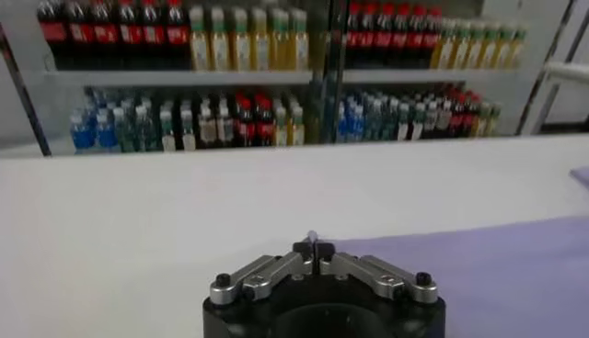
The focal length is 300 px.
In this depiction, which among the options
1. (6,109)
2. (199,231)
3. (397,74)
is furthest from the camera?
(6,109)

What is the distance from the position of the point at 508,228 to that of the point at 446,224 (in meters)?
0.060

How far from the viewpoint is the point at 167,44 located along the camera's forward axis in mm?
1003

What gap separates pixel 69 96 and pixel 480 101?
1.716m

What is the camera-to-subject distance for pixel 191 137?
1140 millimetres

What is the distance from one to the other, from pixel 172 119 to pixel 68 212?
93.0cm

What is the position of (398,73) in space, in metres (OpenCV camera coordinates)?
(0.412, -0.398, 1.205)

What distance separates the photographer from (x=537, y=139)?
474 millimetres

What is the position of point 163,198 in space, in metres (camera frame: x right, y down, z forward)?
(-0.129, 0.025, 0.297)

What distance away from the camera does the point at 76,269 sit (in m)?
0.220

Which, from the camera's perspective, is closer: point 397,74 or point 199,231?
point 199,231

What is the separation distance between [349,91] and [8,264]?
1.388 m

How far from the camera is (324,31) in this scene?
1.013 metres

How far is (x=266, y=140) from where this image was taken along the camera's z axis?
4.042ft

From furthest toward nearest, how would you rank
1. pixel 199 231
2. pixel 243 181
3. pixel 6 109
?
pixel 6 109
pixel 243 181
pixel 199 231

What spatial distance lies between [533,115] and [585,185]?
2.439m

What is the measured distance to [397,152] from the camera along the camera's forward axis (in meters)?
0.409

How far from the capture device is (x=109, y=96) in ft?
3.960

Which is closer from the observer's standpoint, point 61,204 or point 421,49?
point 61,204

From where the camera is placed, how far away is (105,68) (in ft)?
3.240

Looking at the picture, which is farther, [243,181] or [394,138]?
[394,138]

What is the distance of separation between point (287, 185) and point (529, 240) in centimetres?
23.4

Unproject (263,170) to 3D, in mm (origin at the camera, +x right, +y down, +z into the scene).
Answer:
(-36, -4, 352)
